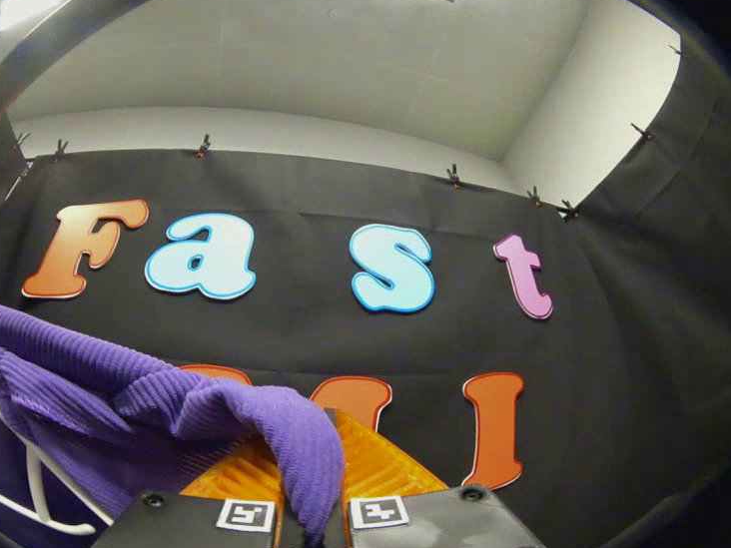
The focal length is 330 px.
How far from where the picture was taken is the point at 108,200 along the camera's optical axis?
0.332 meters

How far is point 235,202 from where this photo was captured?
0.383 meters

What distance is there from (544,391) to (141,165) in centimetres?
69.5

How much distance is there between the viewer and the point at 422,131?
4.423 ft

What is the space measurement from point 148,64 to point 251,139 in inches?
24.55

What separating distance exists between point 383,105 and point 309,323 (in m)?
1.237

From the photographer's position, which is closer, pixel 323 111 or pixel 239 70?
pixel 239 70

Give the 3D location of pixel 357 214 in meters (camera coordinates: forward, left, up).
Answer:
(0.429, 0.010, 0.092)

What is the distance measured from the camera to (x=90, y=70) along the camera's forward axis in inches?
25.89

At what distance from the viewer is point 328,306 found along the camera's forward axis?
349 millimetres

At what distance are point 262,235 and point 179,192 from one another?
14.7 centimetres

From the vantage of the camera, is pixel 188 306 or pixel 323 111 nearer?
pixel 188 306

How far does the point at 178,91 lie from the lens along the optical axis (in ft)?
3.050

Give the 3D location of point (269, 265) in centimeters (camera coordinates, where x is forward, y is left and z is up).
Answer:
(35.3, 11.0, 1.2)

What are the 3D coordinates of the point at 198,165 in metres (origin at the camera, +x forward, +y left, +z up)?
(0.400, 0.241, 0.186)

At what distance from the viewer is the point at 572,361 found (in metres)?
0.402

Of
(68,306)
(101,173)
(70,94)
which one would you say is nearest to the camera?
(68,306)

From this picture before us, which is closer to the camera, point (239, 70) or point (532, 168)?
point (239, 70)

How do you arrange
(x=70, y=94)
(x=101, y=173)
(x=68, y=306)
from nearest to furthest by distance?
(x=68, y=306), (x=101, y=173), (x=70, y=94)

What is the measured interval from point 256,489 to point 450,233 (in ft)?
1.466

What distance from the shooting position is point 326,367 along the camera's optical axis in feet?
1.022

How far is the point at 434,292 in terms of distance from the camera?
0.399 meters

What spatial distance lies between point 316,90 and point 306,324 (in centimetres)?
117.6
